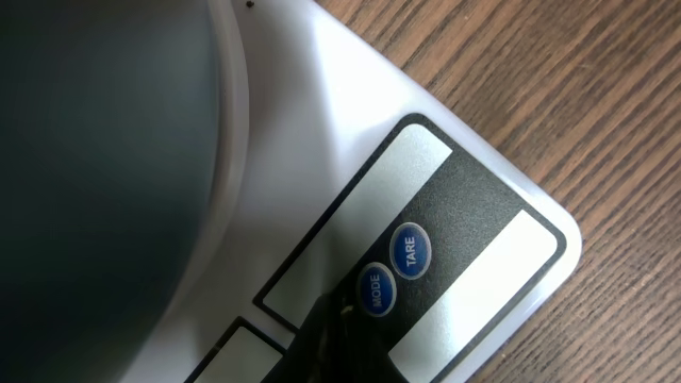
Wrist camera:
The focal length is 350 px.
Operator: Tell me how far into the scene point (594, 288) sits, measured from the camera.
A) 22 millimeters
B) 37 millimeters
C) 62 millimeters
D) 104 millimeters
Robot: D) 104 millimeters
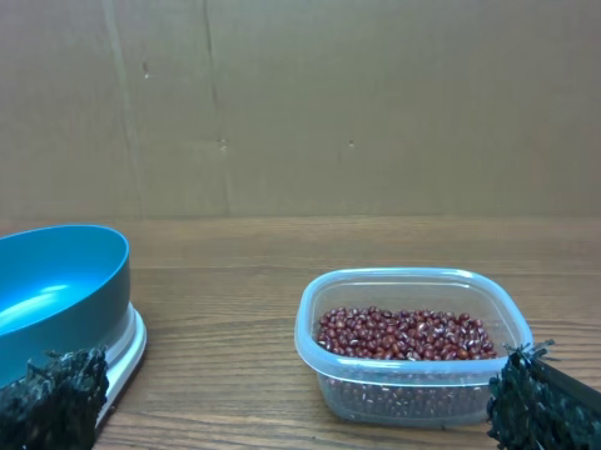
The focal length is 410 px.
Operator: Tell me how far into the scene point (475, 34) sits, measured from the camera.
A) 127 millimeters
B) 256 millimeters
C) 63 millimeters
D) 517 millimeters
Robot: D) 517 millimeters
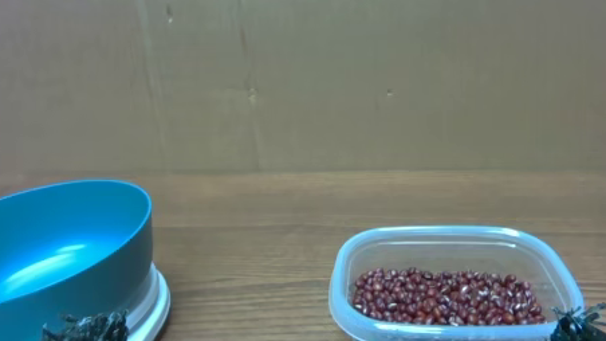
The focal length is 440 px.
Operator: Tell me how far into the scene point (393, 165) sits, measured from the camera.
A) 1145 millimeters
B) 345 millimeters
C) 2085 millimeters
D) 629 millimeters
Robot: D) 629 millimeters
